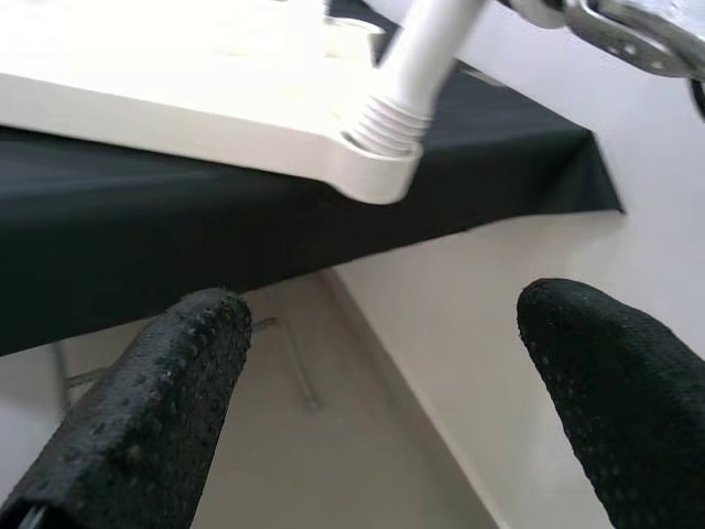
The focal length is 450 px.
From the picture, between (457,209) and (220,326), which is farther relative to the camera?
(457,209)

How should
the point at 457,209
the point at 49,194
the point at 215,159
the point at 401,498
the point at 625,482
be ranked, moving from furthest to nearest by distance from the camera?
the point at 401,498
the point at 457,209
the point at 215,159
the point at 49,194
the point at 625,482

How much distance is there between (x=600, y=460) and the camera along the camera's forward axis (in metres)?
0.07

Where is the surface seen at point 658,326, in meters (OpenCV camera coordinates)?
(0.050, 0.010, 0.074)

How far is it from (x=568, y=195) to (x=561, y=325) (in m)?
0.49

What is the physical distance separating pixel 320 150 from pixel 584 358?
27.3 centimetres

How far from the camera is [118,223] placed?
262 mm

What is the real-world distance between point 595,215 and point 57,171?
51.3 centimetres

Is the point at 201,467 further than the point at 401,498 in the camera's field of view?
No

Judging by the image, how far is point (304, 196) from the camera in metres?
0.33

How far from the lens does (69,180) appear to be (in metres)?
0.26

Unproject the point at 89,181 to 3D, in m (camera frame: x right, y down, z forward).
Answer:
(-0.157, -0.049, 0.264)

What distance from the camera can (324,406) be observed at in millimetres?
941

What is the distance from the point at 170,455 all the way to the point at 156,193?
24.3cm

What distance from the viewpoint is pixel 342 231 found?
14.50 inches

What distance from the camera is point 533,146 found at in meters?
0.48

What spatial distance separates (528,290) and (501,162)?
383 millimetres

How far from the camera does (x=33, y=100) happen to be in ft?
0.91

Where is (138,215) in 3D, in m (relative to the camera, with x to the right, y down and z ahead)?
(-0.130, -0.029, 0.267)

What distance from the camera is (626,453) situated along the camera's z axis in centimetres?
6.8

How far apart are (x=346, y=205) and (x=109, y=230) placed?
16.6cm

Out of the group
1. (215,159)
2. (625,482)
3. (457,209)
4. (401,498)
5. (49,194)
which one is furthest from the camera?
(401,498)

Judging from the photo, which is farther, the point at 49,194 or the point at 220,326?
the point at 49,194
